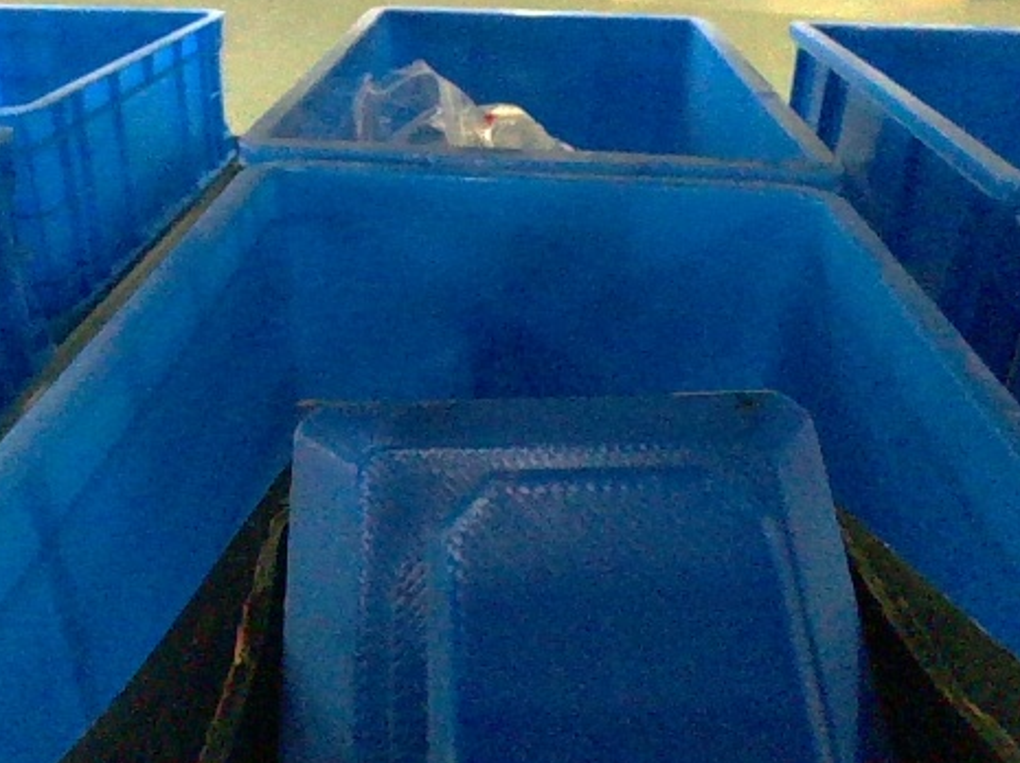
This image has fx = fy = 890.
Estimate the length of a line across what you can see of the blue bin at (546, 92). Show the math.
Physical span ≈ 34.3 cm
Edge pixels: (299, 82), (781, 103)
Apparent span = √((781 - 299)² + (103 - 82)²) = 482 px
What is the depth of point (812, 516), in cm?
7.1
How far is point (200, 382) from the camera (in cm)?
39.1
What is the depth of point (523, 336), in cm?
52.2
